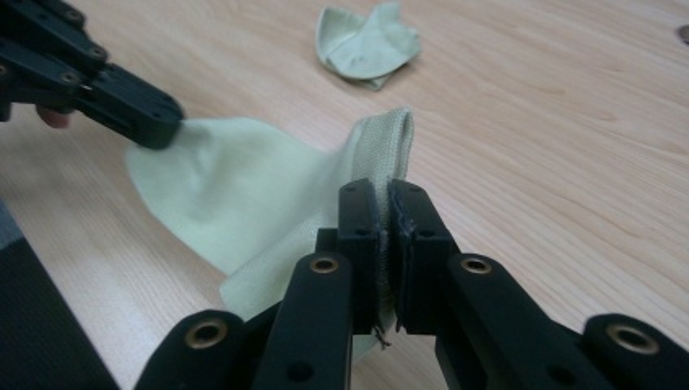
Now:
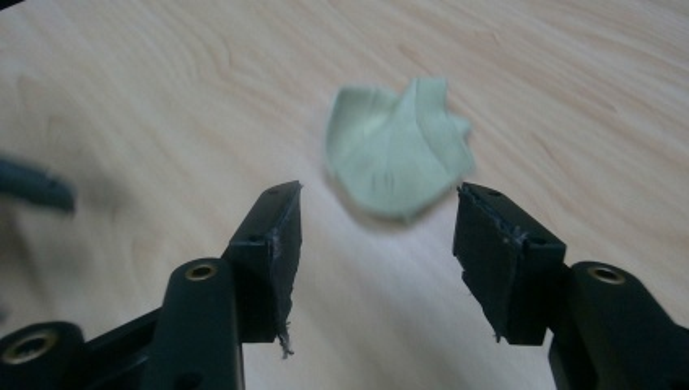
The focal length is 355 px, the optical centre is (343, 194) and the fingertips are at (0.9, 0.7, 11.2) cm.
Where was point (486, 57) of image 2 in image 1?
out of view
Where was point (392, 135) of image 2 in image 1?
[363, 37]
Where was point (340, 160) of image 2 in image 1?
[328, 53]
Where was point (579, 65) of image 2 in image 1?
[491, 3]
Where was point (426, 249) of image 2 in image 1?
[392, 102]
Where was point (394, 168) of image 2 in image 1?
[366, 54]
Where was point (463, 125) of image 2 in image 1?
[412, 31]
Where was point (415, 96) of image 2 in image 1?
[378, 13]
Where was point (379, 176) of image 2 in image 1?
[356, 58]
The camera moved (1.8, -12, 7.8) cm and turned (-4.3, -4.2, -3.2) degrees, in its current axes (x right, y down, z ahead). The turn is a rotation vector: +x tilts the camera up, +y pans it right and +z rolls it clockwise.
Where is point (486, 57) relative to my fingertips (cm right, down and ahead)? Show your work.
In image 1: out of view, so can't triangulate
Depth: about 26.5 cm
Right of the camera = (x - centre x) * depth / focal length = (486 - 343) * 26.5 / 355 = 10.7 cm
Down from the camera = (y - centre y) * depth / focal length = (57 - 194) * 26.5 / 355 = -10.2 cm
From the fingertips = (right, down, depth) - fingertips = (10.7, -10.2, 26.5) - (0.9, 0.7, 11.2) = (9.8, -10.9, 15.3) cm
Between the fingers? no
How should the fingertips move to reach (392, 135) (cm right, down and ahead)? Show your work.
In image 1: (363, 37)
Lens distortion: small
Corrected for the turn = (363, 37) rotated by (4.3, 4.2, 3.2) degrees = (400, 5)
Parallax in y = 5 - 135 = -130 px
Pixels from centre = 5 - 194 = -189 px
Depth = (focal length * move down - pixels from centre * move ahead) / parallax = (355 * (-12) - (-189) * 7.8) / (-130) = (-4260 - (-1474.2)) / (-130) = -2785.8 / (-130) = 21.4 cm
Right of the camera = (x - centre x) * depth / focal length = (392 - 343) * 21.4 / 355 = 3.0 cm
Down from the camera = (y - centre y) * depth / focal length = (135 - 194) * 21.4 / 355 = -3.6 cm
From the fingertips = (right, down, depth) - fingertips = (3.0, -3.6, 21.4) - (0.9, 0.7, 11.2) = (2.1, -4.3, 10.2) cm
Between the fingers? no
